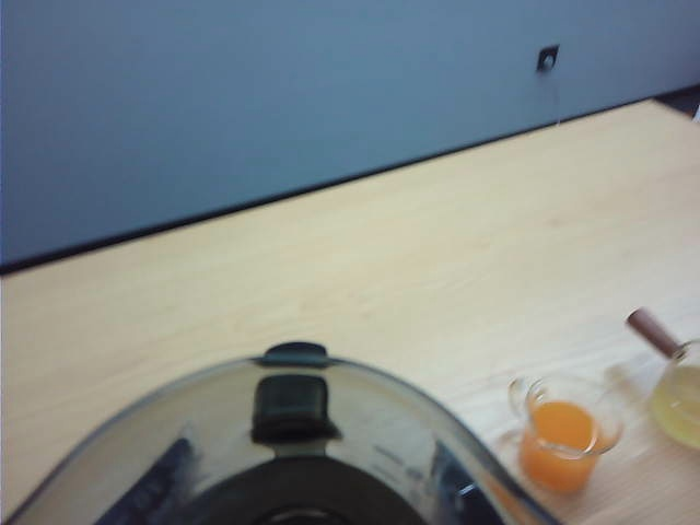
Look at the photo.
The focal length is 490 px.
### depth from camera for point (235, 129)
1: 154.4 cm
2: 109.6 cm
1

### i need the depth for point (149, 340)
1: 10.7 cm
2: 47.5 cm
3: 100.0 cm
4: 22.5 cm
2

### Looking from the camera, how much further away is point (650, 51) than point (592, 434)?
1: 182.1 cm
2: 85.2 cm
1

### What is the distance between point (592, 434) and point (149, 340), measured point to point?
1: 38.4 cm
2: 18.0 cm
1

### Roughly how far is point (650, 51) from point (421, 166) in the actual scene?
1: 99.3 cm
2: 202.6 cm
2

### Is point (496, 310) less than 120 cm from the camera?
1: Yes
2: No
1

